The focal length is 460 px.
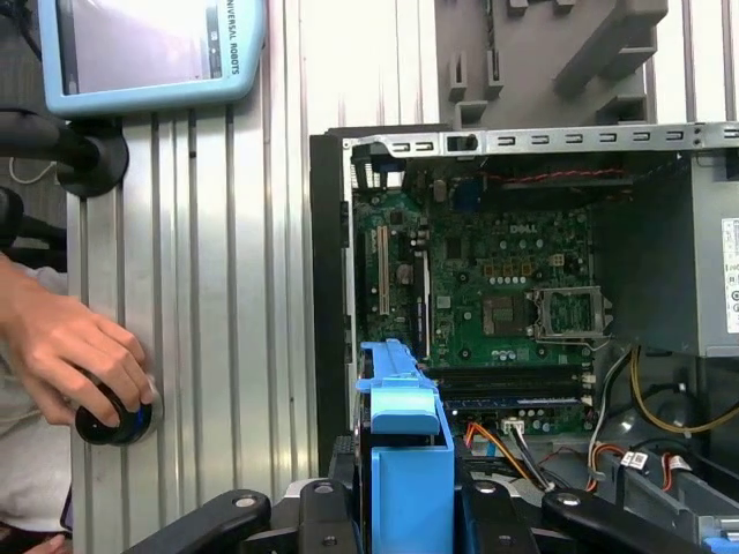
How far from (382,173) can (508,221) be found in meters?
0.141

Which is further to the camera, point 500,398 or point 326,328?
point 500,398

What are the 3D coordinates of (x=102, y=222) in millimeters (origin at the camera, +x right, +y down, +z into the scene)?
(-282, -64, 484)

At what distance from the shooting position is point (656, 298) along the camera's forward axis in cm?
35.2

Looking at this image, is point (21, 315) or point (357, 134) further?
point (21, 315)

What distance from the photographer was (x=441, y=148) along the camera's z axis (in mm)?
298

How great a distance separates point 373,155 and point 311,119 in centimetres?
19.7

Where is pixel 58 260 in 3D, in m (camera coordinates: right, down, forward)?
(-0.544, -0.039, 0.800)

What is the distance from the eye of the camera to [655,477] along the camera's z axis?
1.286 feet

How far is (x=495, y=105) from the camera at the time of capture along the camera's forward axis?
46.4 centimetres

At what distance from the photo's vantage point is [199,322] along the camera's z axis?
479mm

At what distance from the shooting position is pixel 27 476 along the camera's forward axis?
0.667 m

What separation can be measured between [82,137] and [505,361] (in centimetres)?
47.8

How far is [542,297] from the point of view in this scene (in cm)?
44.4

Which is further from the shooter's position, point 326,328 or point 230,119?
point 230,119

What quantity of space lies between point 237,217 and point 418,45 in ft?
0.860

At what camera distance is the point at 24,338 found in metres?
0.425

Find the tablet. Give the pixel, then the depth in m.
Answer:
(238,52), 0.445 m
